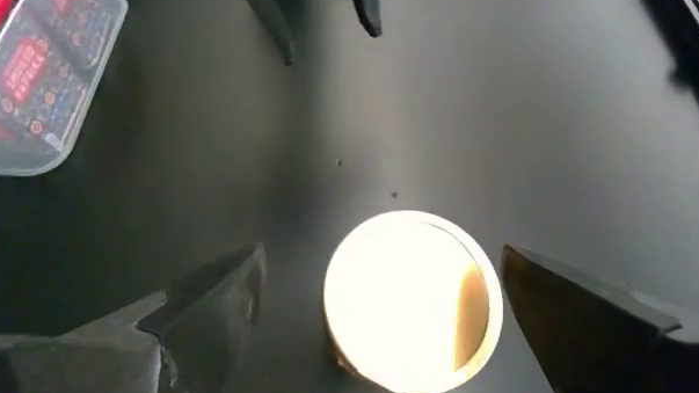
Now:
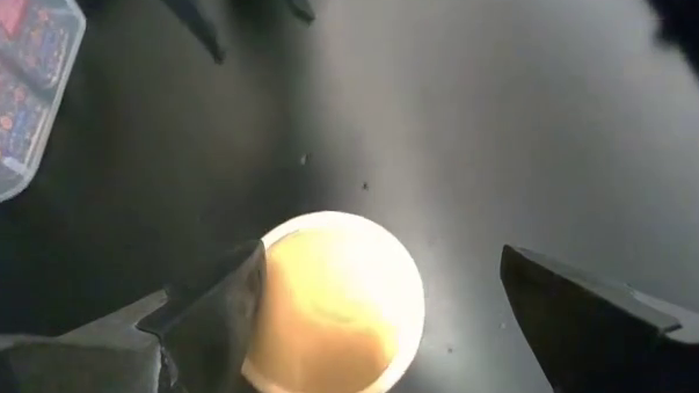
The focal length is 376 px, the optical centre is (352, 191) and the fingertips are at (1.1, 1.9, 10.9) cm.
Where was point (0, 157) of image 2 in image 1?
[41, 132]
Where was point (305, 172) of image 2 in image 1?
[331, 177]
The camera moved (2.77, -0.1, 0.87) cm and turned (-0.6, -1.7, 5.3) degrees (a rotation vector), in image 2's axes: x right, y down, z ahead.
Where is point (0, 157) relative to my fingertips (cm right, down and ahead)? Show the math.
Match in image 1: (41, 132)
Lens distortion: small
With the camera's turn undone = (41, 132) rotated by (0.6, 1.7, -5.3) degrees = (55, 157)
Shift in x = 55 - 0 = 55 px
Pixels from centre = 55 - 352 = -297 px
Depth = (focal length · move right - pixels from centre · move ahead) / shift = (376 · 2.77 - (-297) · 0.87) / 55 = (1041.52 - (-258.39)) / 55 = 1299.91 / 55 = 23.6 cm
Right of the camera ≈ -22.4 cm
Down from the camera ≈ -2.2 cm
Offset = (right, down, depth) - fingertips = (-22.4, -2.2, 23.6) - (1.1, 1.9, 10.9) = (-23.5, -4.1, 12.7) cm
Between the fingers? no
